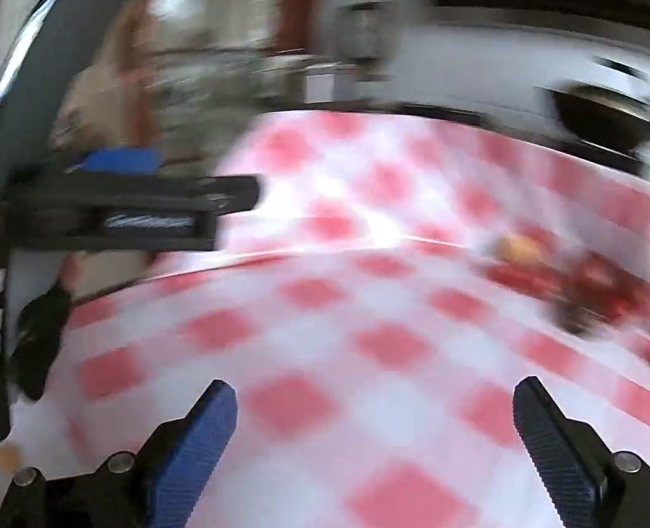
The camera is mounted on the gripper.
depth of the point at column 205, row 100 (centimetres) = 159
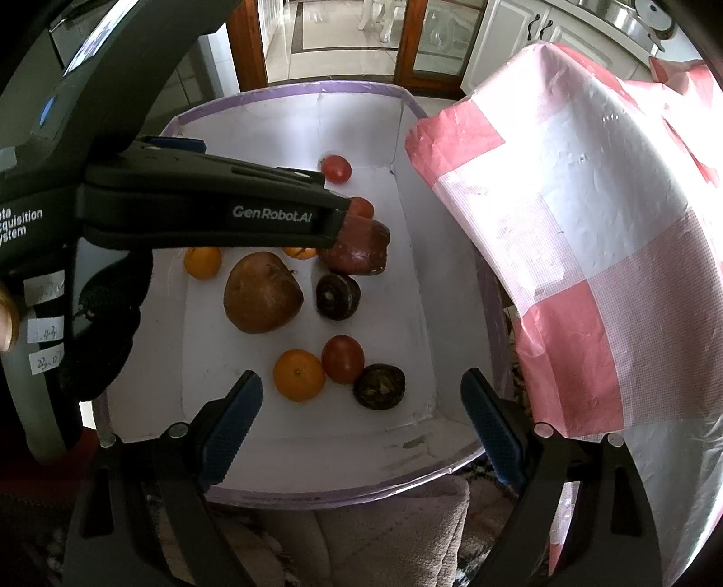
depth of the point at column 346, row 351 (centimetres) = 21
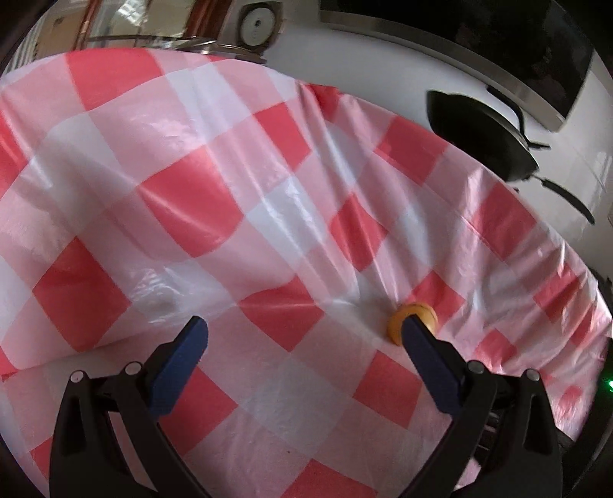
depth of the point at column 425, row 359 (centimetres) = 8
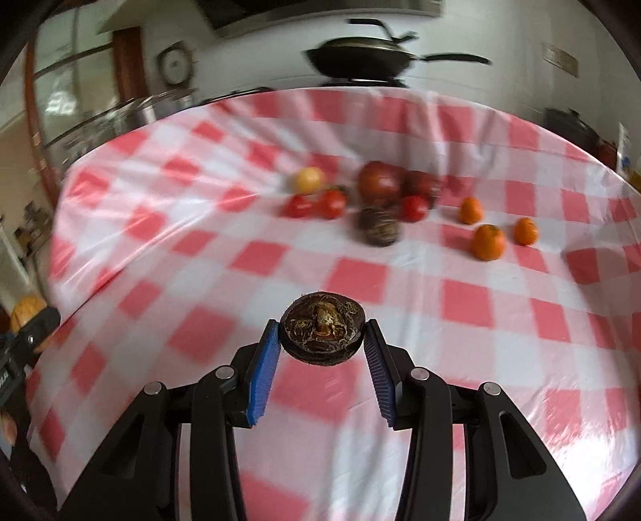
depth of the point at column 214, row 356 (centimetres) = 18
